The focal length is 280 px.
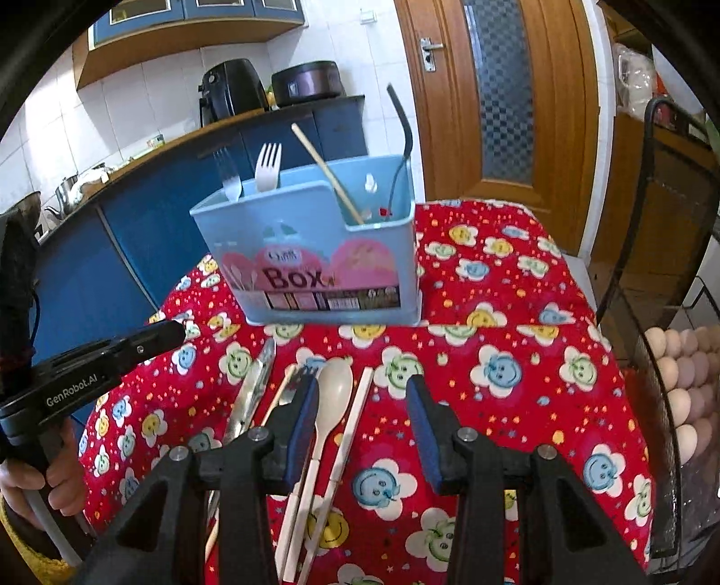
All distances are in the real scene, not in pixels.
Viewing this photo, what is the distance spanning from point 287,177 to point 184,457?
0.234 m

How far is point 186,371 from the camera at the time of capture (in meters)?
0.240

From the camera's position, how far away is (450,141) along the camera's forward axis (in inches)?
41.77

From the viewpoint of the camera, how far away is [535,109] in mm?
759

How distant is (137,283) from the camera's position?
505mm

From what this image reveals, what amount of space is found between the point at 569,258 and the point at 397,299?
139.7cm

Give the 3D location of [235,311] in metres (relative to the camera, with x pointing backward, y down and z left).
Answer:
(-0.319, -0.002, 0.156)

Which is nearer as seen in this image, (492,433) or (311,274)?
(492,433)

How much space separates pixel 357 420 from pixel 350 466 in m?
0.034

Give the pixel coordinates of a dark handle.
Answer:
(407,138)

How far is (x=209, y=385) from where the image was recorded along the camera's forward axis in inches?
9.03

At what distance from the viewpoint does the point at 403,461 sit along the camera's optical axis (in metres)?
0.155

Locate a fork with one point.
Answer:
(297,378)

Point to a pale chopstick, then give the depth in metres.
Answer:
[356, 419], 0.180 metres

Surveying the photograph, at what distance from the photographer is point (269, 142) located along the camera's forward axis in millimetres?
744

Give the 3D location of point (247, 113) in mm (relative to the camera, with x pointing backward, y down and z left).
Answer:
(-619, -602, 341)

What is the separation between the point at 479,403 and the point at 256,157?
2.883 feet

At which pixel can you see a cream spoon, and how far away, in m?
[335, 387], 0.201 m

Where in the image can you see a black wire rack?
[653,279]

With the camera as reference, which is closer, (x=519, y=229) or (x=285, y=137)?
(x=519, y=229)

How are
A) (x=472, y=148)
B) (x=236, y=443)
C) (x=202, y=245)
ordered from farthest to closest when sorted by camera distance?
(x=472, y=148) > (x=202, y=245) > (x=236, y=443)

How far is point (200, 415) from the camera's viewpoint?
0.676 feet
